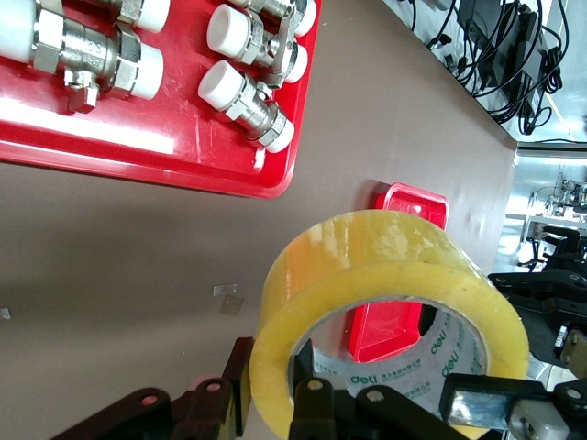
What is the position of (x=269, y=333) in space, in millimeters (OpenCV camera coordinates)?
(-10, 41, 133)

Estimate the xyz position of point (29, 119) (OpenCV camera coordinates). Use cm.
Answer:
(-20.0, -7.8, 26.4)

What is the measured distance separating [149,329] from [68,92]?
0.760ft

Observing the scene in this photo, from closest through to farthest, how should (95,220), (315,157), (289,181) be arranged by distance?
(95,220), (289,181), (315,157)

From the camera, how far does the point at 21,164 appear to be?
26.8 cm

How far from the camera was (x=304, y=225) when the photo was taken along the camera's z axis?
0.51m

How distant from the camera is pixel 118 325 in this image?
1.121ft

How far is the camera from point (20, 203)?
0.888ft

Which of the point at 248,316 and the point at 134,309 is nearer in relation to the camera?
the point at 134,309

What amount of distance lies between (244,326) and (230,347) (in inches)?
1.20

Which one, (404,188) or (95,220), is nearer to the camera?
(95,220)

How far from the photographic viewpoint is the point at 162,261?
0.36m

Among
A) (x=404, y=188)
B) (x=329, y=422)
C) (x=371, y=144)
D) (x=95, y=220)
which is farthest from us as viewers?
(x=404, y=188)

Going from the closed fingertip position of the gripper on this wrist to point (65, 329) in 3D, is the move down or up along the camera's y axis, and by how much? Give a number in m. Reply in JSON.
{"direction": "down", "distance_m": 0.030}

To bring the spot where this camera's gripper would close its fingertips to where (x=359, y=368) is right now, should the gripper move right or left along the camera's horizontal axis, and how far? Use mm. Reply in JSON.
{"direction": "right", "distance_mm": 46}

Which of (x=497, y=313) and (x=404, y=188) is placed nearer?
(x=497, y=313)

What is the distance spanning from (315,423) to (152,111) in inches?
12.35

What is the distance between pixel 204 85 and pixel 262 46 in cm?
7.3

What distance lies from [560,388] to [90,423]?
165mm

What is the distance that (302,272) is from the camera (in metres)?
0.14

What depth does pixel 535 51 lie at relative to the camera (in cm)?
104.2

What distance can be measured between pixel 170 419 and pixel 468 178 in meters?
0.97

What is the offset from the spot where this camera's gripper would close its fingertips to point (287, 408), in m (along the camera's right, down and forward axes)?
(0.007, 0.014, -0.018)

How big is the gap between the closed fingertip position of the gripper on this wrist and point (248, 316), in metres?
0.30

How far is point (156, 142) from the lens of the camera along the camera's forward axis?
1.096 feet

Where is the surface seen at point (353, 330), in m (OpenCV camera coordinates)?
(0.101, 0.189, 0.630)

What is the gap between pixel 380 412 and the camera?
101 mm
